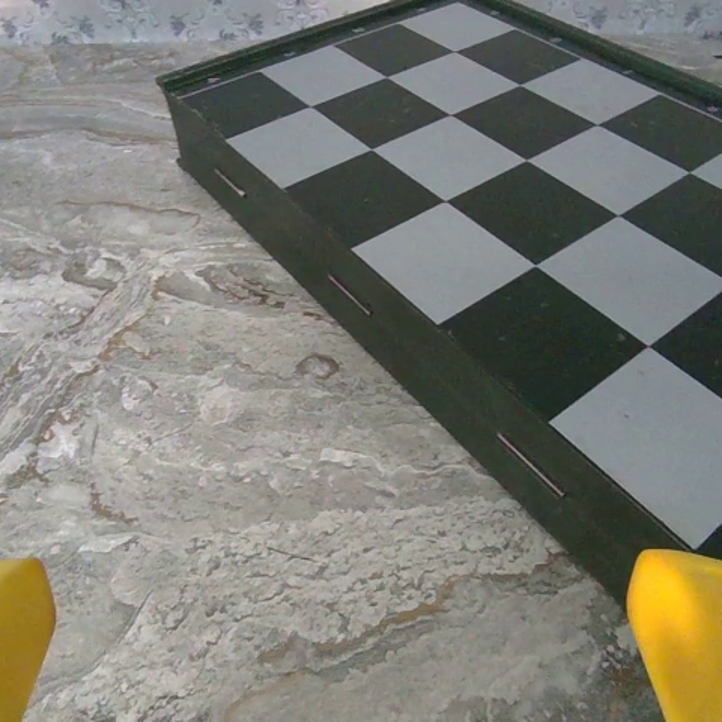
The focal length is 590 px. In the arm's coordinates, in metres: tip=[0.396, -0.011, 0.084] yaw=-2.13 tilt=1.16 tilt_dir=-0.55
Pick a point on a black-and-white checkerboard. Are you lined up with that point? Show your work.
Black-and-white checkerboard: at (530, 226)
Going straight down, the gripper lands at: (346, 685)
Error right in the picture ≈ 0.062 m
Error up in the picture ≈ 0.122 m
Picture right, in the arm's axes = (cos(yaw), sin(yaw)) = (cos(-2.13), sin(-2.13)) = (-0.531, -0.848)
Picture up, in the arm's axes = (-sin(yaw), cos(yaw)) = (0.848, -0.531)
Move = error right × picture right + error up × picture up = 0.062 × (-0.531, -0.848) + 0.122 × (0.848, -0.531) = (0.071, -0.117) m
Goal = tip + move = (0.396, -0.011) + (0.071, -0.117) = (0.467, -0.128) m
Distance to move = √(0.071² + (-0.117)²) = 0.137 m
Lined up (within 0.02 m)? 0.137 ≥ 0.02, so no
